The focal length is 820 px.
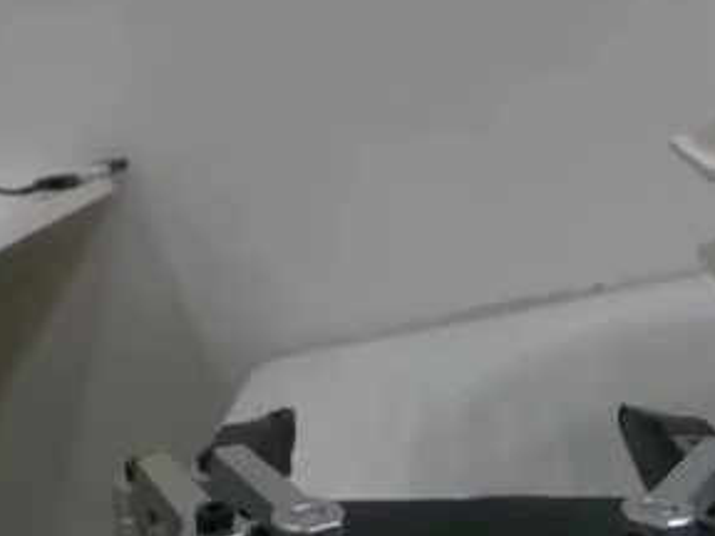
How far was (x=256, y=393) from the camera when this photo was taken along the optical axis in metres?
0.727

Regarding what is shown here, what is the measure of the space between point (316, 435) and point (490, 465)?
0.154 metres

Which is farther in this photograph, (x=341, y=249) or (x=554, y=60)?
(x=341, y=249)

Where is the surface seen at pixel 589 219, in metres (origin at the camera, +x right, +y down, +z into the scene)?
(0.211, -0.044, 0.726)

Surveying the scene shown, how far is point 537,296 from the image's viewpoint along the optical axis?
755 millimetres

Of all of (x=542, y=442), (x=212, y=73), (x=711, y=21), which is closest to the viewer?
(x=542, y=442)

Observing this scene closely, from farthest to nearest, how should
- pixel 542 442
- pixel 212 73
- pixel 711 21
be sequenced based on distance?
pixel 212 73 > pixel 711 21 > pixel 542 442

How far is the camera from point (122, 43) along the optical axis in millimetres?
738

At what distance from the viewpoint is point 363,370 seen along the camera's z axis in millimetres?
711

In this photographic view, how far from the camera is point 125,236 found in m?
0.798

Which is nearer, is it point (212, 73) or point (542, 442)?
point (542, 442)

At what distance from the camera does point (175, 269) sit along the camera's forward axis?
31.51 inches

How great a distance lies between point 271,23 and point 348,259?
22.4 centimetres

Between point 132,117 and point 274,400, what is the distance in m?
0.289

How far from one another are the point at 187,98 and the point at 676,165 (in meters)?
0.442

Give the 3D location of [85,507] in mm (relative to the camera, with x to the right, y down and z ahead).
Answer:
(-288, 254, 903)

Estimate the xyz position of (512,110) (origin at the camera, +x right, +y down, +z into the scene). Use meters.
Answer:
(0.137, -0.139, 0.705)

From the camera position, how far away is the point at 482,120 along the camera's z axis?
2.333 feet

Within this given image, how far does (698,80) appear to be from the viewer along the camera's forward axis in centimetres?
67.3

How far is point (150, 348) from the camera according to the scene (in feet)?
2.726

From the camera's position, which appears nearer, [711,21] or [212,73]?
[711,21]

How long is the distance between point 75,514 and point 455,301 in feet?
1.567

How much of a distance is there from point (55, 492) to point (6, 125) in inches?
15.42
